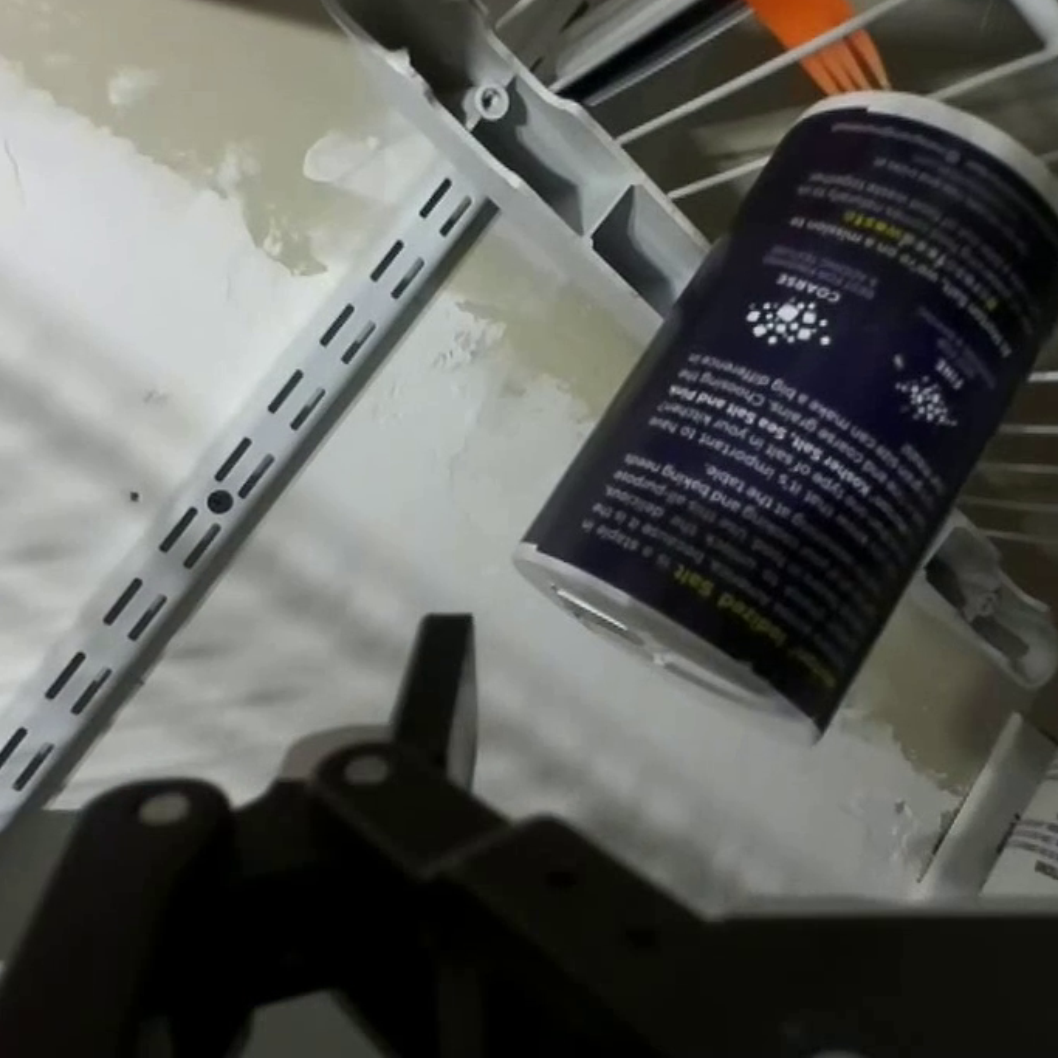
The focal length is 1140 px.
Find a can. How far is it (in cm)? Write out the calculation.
Position in the image: (739, 521)
Edges: (674, 306), (964, 479)
Apparent size = √((964 − 674)² + (479 − 306)²) = 338 px
Real size ≈ 7.7 cm
Depth = focal length × real size ÷ apparent size = 1140 × 7.7 ÷ 338 = 26.0 cm
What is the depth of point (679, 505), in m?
0.240
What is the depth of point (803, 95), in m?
0.298
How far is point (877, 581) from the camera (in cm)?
24.8
